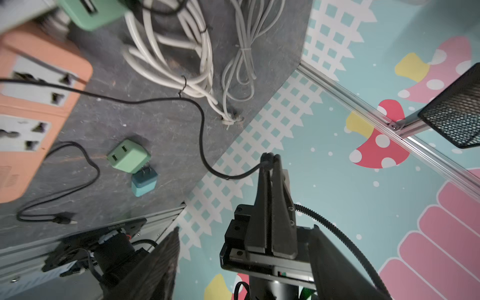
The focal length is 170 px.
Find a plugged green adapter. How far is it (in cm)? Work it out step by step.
Pixel: (129, 156)
Endpoints: (116, 146), (140, 169)
Size in pixels = sqrt((140 - 116)**2 + (169 - 146)**2) = 33 px
Actual size ~ 5.1 cm
Depth = focal length * actual size / size in pixels = 170 * 5.1 / 33 = 26.3 cm
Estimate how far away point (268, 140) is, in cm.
69.6
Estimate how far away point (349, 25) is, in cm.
47.4
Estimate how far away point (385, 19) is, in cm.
40.2
